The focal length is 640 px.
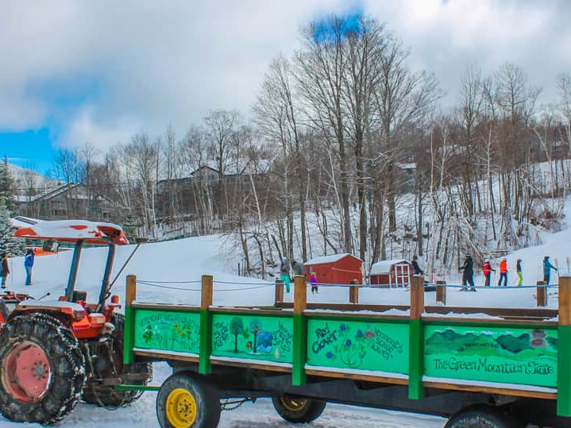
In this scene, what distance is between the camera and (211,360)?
21.9ft

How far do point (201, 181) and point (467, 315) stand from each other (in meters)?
57.4

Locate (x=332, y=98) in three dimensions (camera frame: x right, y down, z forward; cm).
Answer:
(275, -675, 3752)

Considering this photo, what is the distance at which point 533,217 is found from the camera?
133 feet

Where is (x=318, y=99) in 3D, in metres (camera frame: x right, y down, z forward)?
(1.92, -6.74, 37.74)

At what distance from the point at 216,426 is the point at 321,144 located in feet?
111

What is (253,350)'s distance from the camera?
20.9 feet

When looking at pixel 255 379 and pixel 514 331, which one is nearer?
pixel 514 331

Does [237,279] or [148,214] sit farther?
[148,214]

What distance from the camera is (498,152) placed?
4248 cm

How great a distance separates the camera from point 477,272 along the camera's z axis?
111ft

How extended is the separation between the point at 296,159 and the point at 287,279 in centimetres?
1442

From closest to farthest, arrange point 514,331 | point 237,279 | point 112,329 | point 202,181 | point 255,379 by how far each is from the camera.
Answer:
1. point 514,331
2. point 255,379
3. point 112,329
4. point 237,279
5. point 202,181

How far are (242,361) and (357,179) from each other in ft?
96.2

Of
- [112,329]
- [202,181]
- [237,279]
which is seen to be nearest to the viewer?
[112,329]

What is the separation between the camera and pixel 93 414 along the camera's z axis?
8.13m

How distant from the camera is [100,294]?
27.6ft

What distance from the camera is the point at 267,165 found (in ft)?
153

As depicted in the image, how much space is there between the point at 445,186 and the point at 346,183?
972 cm

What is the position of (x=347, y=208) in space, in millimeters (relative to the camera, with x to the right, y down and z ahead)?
(3491, -311, 35939)

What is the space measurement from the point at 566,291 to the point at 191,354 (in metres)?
3.94

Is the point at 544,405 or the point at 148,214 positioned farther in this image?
the point at 148,214

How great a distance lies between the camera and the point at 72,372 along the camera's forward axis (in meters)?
7.25
